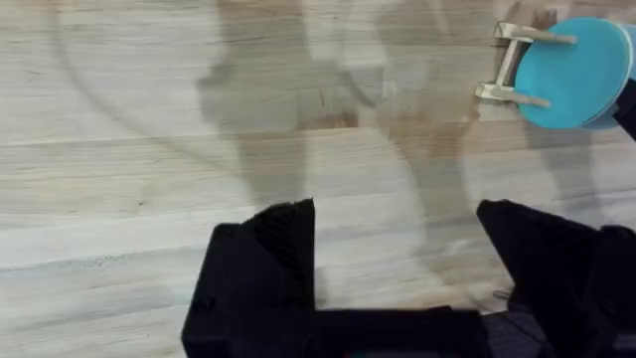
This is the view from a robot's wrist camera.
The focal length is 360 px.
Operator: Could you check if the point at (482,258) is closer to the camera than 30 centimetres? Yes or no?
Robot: No
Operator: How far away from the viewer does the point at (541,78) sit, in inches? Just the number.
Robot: 16.2
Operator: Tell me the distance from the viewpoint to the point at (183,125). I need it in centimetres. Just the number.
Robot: 37.9
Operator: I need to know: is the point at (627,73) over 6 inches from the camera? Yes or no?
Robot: Yes
